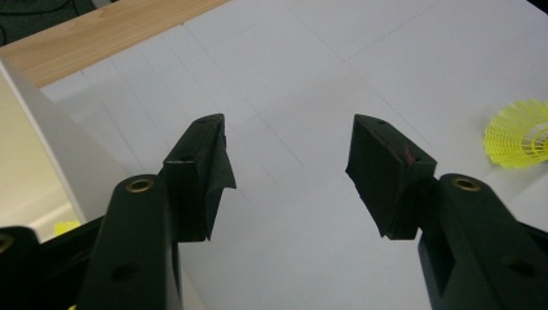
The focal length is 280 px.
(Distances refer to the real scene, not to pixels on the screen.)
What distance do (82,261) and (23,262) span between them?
0.011m

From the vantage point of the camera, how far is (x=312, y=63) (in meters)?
0.317

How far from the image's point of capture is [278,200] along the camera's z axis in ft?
0.831

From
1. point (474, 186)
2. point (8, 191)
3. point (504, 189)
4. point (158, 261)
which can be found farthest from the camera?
point (504, 189)

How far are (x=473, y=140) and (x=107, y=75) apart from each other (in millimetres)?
389

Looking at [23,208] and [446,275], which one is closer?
[446,275]

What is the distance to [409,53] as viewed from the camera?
0.332 metres

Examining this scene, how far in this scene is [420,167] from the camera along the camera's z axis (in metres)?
0.078

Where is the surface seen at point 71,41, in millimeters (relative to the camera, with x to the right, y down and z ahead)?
(-239, -134, 328)

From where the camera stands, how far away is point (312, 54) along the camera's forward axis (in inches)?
12.67

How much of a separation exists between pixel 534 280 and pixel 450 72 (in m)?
0.339

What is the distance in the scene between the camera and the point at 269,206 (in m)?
0.251

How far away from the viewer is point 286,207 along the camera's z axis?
0.252m

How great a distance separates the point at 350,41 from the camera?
33.3 centimetres

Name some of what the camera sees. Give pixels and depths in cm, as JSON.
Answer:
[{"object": "shuttlecock", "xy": [521, 134], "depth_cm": 28.0}]

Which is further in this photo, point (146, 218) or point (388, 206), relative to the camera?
point (388, 206)

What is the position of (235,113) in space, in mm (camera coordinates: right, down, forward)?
(-39, -43, 286)

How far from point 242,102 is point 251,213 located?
116 millimetres
